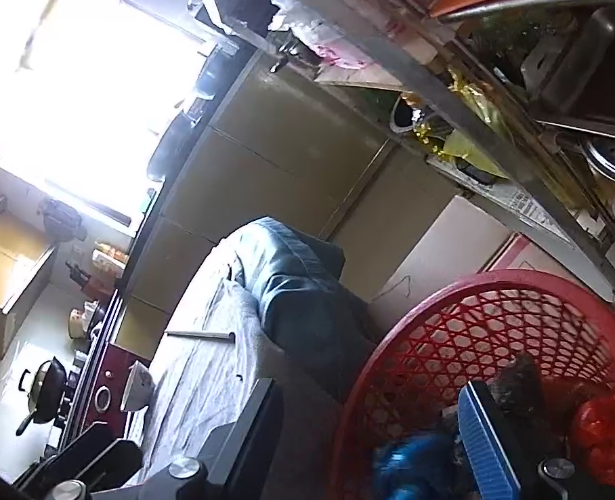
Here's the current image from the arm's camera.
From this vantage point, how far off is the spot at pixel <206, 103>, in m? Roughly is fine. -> Maybe 1.87 meters.
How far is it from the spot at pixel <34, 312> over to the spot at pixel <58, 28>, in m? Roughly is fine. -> 1.59 meters
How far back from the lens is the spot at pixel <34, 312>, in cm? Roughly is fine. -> Around 202 centimeters.
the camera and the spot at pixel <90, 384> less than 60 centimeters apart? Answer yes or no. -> No.
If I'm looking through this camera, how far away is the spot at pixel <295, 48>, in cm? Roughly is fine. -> It's 85 centimeters away.
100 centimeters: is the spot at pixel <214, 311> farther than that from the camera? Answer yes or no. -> No.
